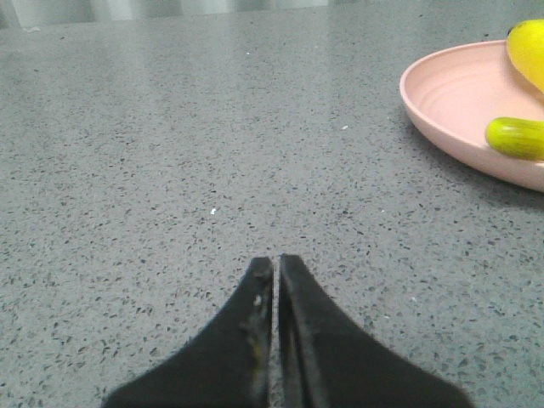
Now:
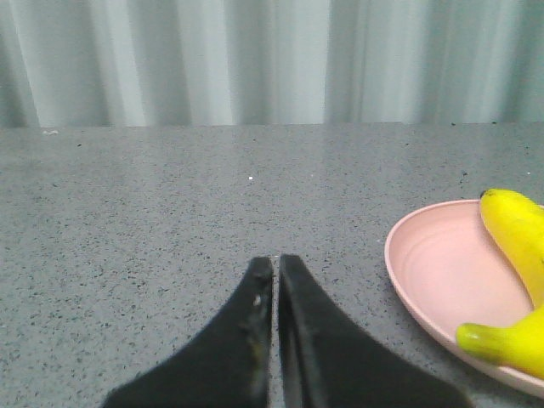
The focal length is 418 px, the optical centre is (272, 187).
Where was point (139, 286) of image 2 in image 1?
[132, 144]
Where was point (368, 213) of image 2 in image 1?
[380, 74]
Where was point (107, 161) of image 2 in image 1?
[93, 49]
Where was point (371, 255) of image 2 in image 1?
[385, 106]
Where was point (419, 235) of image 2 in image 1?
[438, 79]
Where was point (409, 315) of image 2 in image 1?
[428, 152]
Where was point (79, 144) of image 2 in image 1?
[63, 37]
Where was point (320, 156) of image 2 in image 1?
[325, 31]
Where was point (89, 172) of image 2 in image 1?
[74, 59]
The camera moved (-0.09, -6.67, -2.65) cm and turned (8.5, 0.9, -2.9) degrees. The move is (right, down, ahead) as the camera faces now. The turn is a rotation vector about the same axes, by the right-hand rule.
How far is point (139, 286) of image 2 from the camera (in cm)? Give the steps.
Same point in image 1: (132, 144)
Lens distortion: small
With the camera's turn undone = (132, 144) rotated by (-8.5, -0.9, 2.9) degrees = (126, 199)
Shift in y = 199 − 286 = -87 px
Pixels from centre = 199 − 187 = 12 px
Depth = (focal length × move down − pixels from centre × move ahead) / shift = (418 × (-6.67) − 12 × (-2.65)) / (-87) = (-2788.06 − (-31.8)) / (-87) = -2756.26 / (-87) = 31.7 cm
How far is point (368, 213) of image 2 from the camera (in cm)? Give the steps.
Same point in image 1: (380, 74)
Lens distortion: small
With the camera's turn undone = (380, 74) rotated by (-8.5, -0.9, 2.9) degrees = (374, 144)
Shift in y = 144 − 213 = -69 px
Pixels from centre = 144 − 187 = -43 px
Depth = (focal length × move down − pixels from centre × move ahead) / shift = (418 × (-6.67) − (-43) × (-2.65)) / (-69) = (-2788.06 − 113.95) / (-69) = -2902.01 / (-69) = 42.1 cm
